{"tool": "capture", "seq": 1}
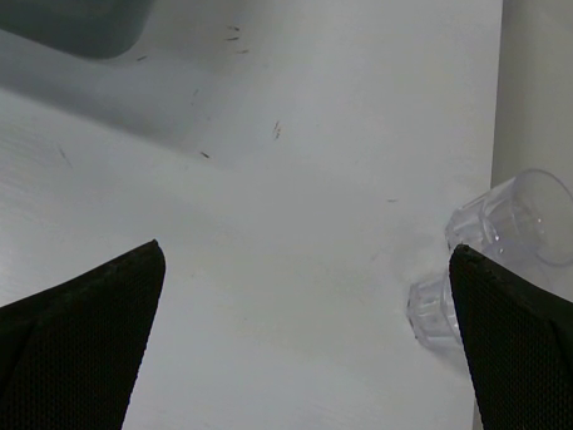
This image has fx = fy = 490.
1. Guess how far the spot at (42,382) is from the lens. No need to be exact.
Around 92 millimeters
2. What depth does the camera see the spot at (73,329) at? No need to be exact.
Around 101 millimeters
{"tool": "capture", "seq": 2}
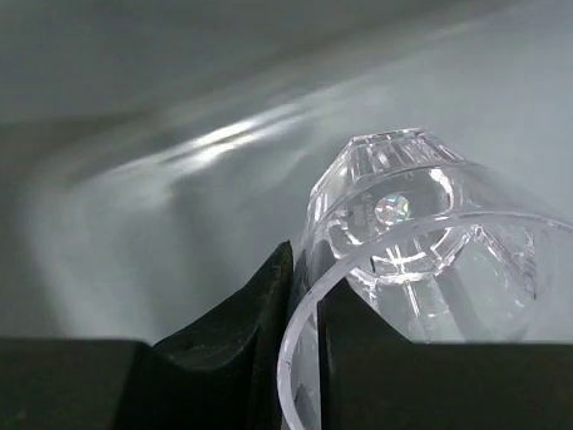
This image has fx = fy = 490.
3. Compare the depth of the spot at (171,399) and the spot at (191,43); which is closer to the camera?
The spot at (171,399)
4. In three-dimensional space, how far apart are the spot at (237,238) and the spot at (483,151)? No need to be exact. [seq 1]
Around 291 millimeters
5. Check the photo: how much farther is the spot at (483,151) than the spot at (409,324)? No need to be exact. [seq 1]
Around 98 millimeters
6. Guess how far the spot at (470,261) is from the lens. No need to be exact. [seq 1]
Around 126 millimeters
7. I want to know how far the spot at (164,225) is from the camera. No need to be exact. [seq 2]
Around 217 millimeters
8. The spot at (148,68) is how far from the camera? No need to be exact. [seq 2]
Around 208 millimeters
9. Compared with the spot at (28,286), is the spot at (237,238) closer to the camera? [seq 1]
No
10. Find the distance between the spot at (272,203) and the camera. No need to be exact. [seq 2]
Around 221 millimeters
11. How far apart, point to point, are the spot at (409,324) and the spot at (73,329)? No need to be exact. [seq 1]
Around 342 millimeters
